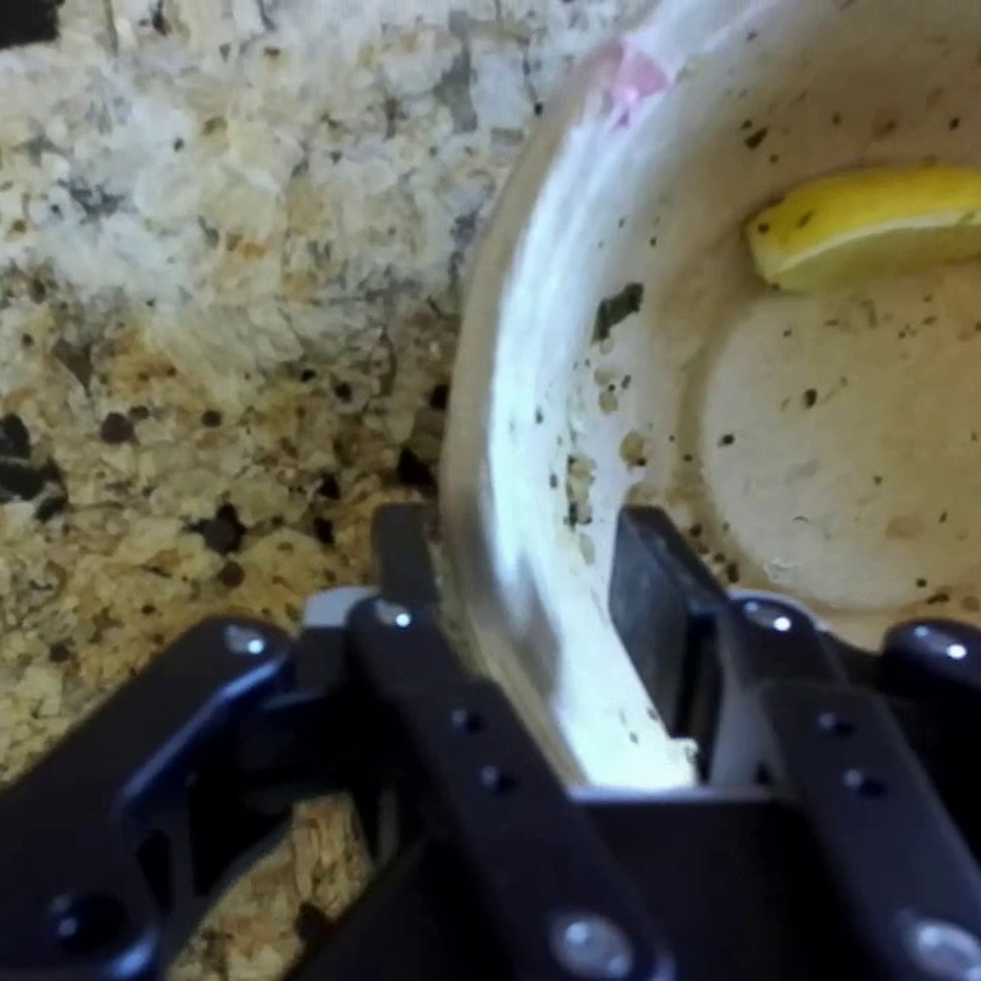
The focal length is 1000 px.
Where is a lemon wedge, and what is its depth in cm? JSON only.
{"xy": [890, 224], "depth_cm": 20.2}
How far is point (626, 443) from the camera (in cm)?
22.0
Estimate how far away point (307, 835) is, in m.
0.240
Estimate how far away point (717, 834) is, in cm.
9.1
